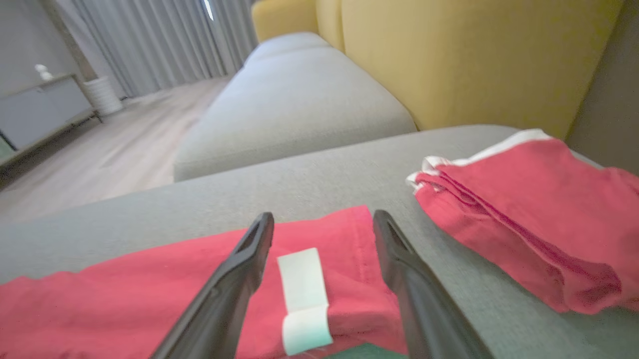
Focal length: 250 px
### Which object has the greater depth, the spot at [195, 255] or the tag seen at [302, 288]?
the spot at [195, 255]

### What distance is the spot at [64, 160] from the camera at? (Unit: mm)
approximately 1735 millimetres

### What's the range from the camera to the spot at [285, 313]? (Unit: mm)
approximately 146 millimetres

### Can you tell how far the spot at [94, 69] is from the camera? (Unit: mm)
approximately 2652 millimetres

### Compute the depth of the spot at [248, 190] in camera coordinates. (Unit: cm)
approximately 30.3 centimetres

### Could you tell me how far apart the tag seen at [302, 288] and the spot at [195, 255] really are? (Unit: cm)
approximately 9.9 centimetres

